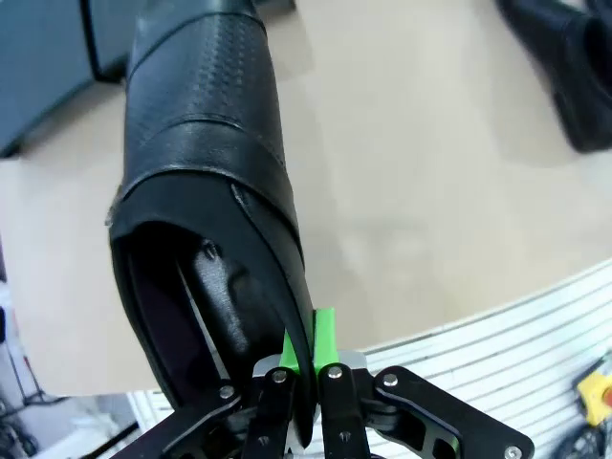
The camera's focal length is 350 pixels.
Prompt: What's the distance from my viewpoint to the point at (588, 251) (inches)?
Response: 11.5 in.

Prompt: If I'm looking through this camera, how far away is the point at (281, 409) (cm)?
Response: 9.0 cm.

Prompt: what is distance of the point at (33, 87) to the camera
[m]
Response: 0.292 m.

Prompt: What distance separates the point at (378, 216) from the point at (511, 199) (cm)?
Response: 13.7 cm.

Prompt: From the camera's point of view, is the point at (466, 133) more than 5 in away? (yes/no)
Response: Yes.

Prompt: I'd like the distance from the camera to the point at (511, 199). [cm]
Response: 30.3 cm.

